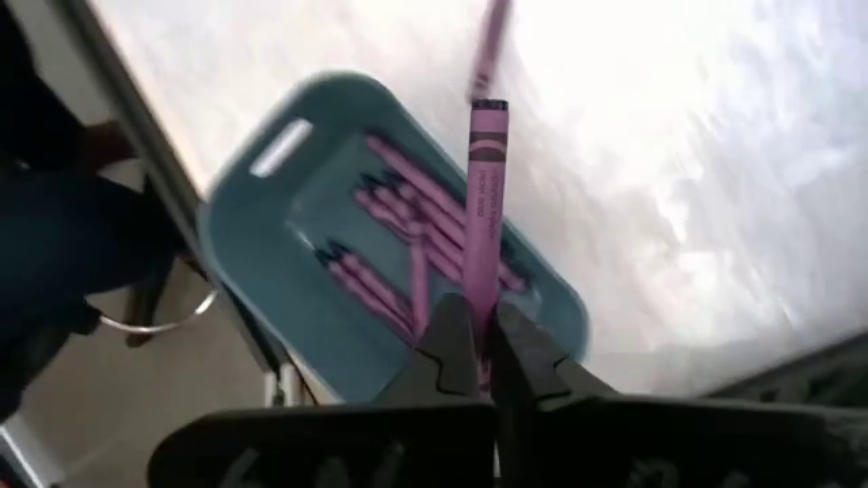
1. What depth does the camera see the magenta crayon located at (x=347, y=258) at? (Unit: centimetres)
Approximately 22.8 cm
2. Please, the length of the pink-magenta crayon located at (x=490, y=114)? (Unit: centimetres)
Approximately 4.8 cm
3. Tell me the distance between the camera and the pink-magenta crayon located at (x=490, y=114). (Unit: centimetres)
Approximately 9.1 cm
